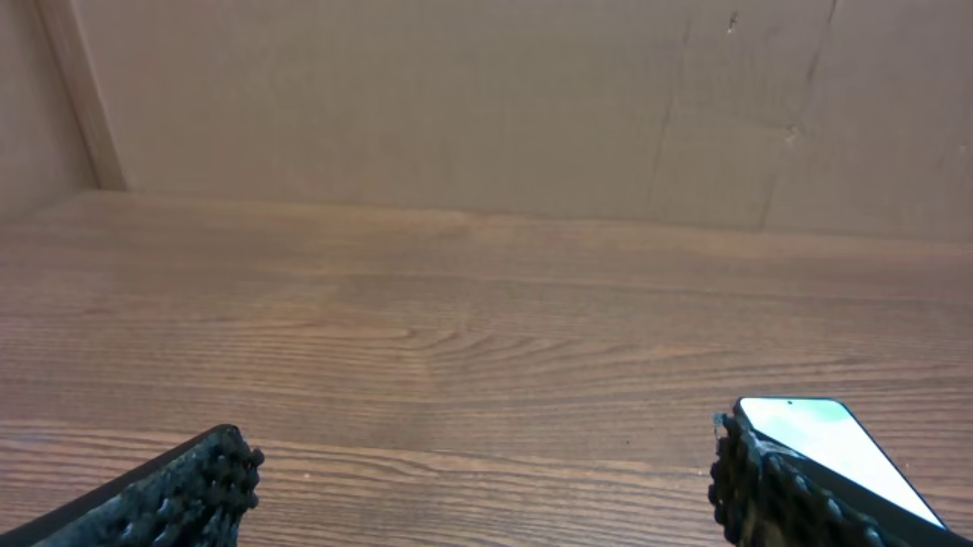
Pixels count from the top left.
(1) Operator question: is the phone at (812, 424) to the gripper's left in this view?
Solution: No.
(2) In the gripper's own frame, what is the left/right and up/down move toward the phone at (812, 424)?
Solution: Move 21.4 cm right and 15.9 cm down.
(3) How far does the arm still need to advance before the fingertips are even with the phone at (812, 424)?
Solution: Around 17.6 cm to go.
